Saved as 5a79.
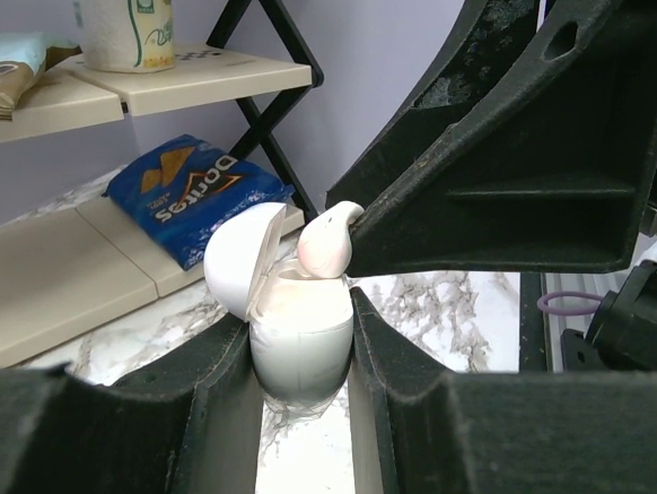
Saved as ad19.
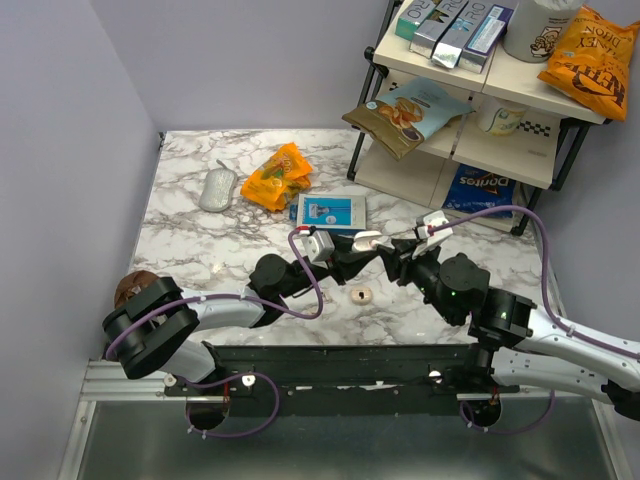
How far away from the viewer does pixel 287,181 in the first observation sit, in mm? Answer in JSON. {"value_mm": 667}
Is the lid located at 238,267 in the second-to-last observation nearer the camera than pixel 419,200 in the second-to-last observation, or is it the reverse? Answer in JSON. {"value": "lid located at 238,267 in the second-to-last observation"}
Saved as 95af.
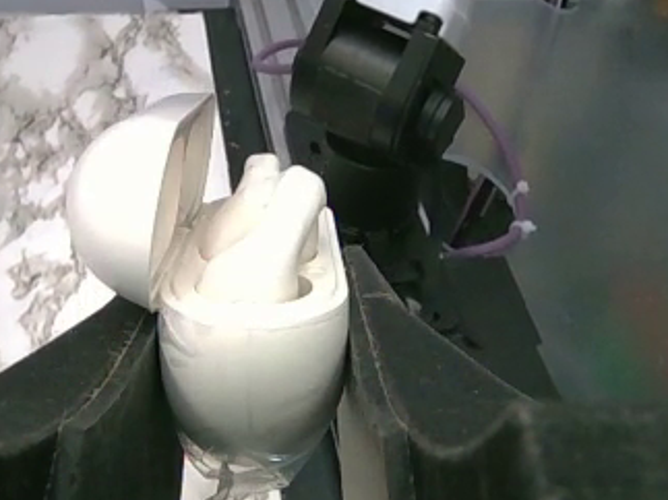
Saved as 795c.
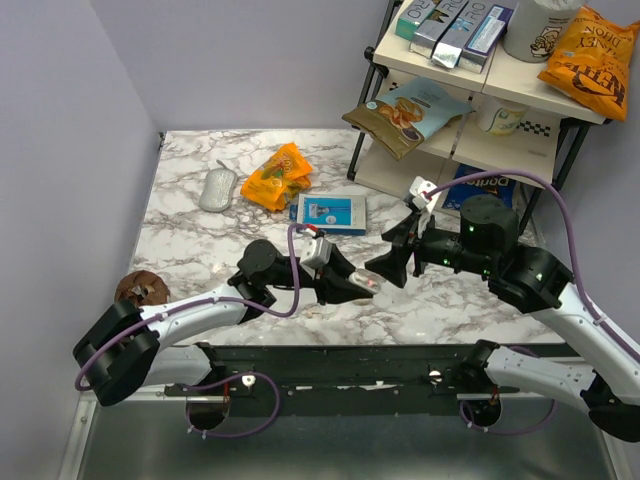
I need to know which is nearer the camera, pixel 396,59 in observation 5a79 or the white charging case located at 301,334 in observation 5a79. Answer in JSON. {"value": "white charging case located at 301,334 in observation 5a79"}
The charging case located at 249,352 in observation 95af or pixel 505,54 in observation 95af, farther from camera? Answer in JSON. {"value": "pixel 505,54 in observation 95af"}
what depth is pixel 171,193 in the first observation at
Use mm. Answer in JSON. {"value_mm": 613}
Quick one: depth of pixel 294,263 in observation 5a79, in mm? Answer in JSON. {"value_mm": 126}
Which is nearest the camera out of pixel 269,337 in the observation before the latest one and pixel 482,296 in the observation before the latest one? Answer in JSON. {"value": "pixel 269,337 in the observation before the latest one"}
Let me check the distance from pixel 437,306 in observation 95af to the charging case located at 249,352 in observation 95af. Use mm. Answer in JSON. {"value_mm": 384}
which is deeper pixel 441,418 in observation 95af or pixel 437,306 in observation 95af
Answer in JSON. {"value": "pixel 437,306 in observation 95af"}
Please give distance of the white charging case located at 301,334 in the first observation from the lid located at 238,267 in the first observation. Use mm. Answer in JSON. {"value_mm": 20}
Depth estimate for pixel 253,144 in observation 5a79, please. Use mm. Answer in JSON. {"value_mm": 665}
